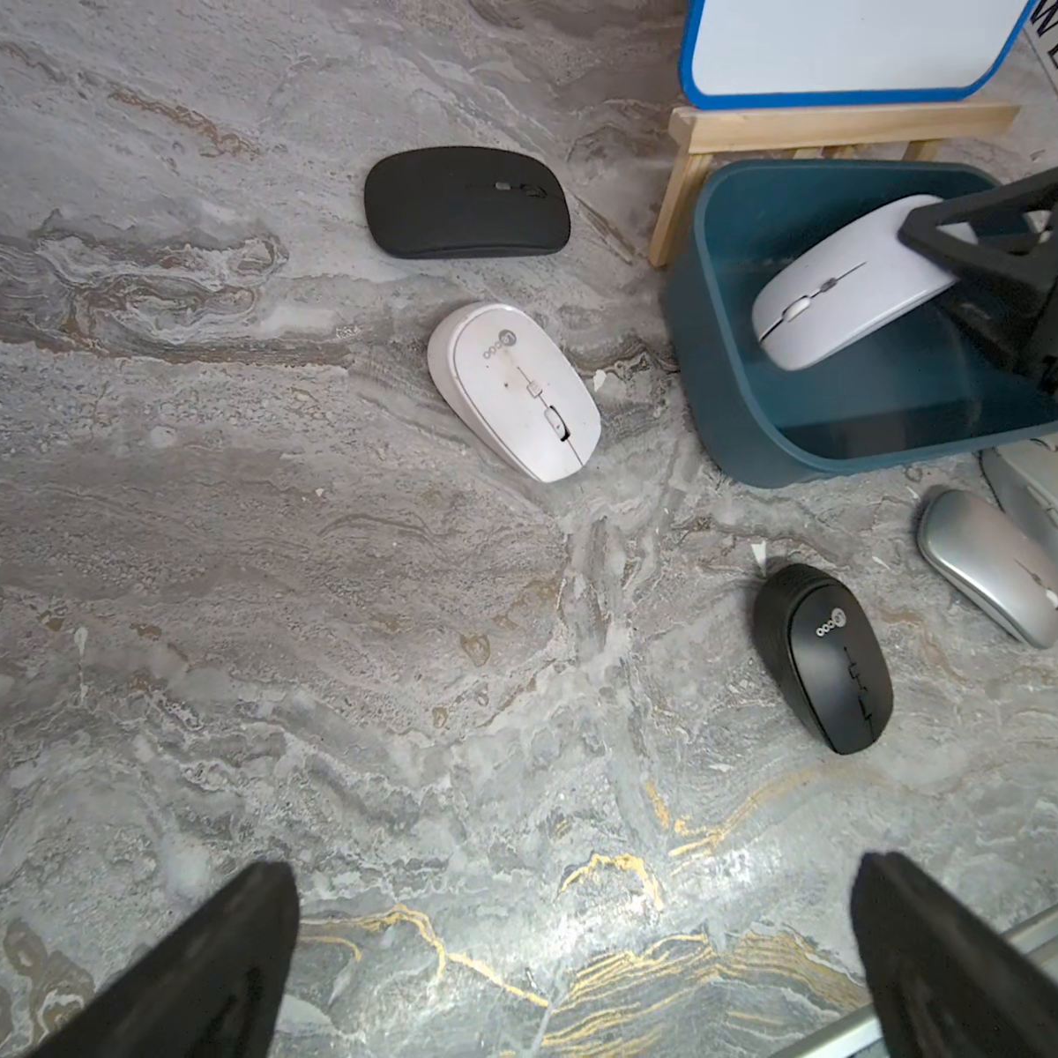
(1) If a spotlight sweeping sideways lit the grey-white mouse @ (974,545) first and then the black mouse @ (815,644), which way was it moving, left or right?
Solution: left
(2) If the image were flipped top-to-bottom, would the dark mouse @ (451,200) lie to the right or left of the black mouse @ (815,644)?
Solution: left
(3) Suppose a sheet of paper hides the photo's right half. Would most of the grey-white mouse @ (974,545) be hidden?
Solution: yes
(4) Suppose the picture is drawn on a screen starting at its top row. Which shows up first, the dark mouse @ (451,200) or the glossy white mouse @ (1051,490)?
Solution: the dark mouse
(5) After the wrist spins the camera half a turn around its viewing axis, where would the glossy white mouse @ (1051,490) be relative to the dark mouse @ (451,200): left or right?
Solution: left
